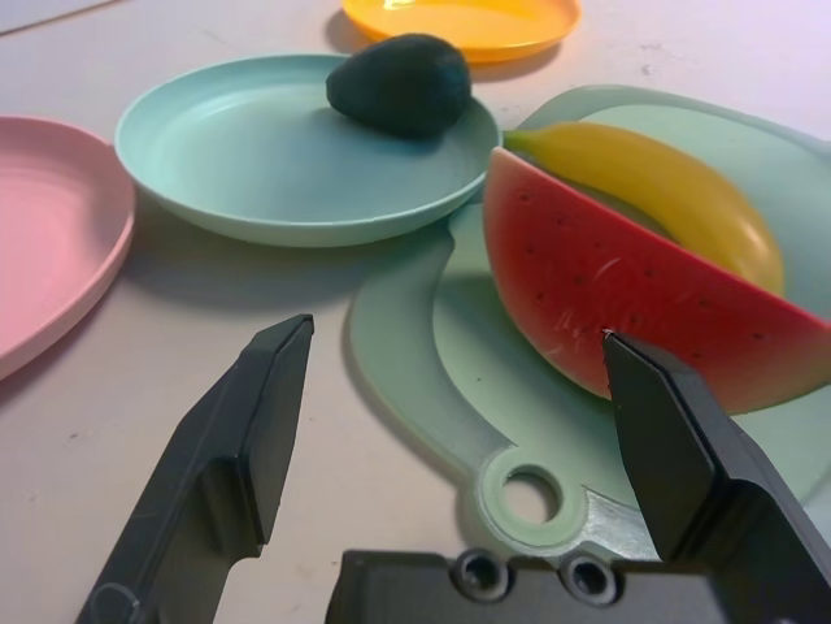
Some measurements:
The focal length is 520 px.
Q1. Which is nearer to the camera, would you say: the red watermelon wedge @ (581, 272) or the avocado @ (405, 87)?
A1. The red watermelon wedge is closer.

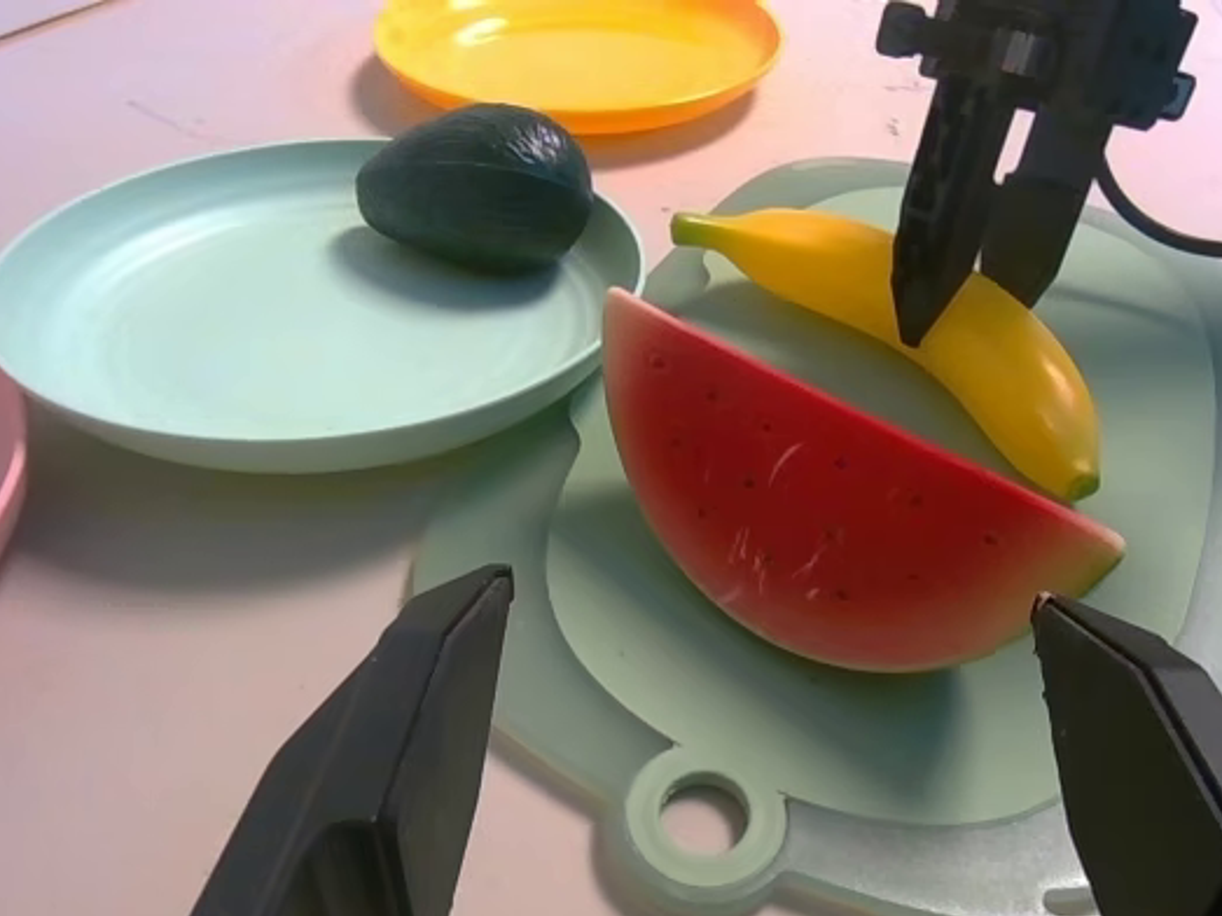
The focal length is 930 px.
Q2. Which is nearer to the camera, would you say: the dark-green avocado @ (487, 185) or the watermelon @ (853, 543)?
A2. The watermelon is closer.

